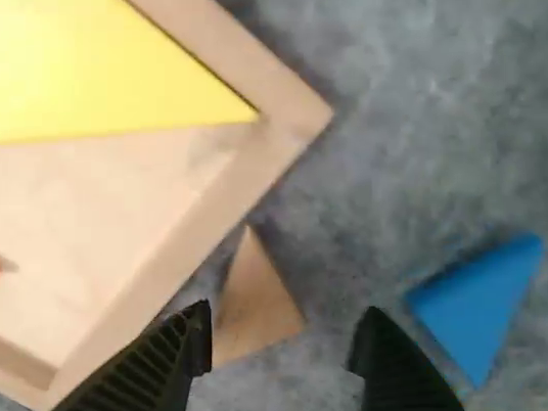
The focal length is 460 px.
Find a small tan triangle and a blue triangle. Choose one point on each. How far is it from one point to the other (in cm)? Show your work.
Small tan triangle: pixel (254, 299), depth ≈ 12.0 cm
Blue triangle: pixel (478, 299), depth ≈ 11.8 cm
Gap in the image plane ≈ 5.7 cm
Depth gap = 12.0 - 11.8 = 0.2 cm
Straight-line distance = sqrt(gap in the image plane^2 + depth gap^2) = sqrt(5.7^2 + 0.2^2) = 5.7 cm
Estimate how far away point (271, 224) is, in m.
0.120
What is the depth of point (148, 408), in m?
0.090
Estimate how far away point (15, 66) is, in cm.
9.5
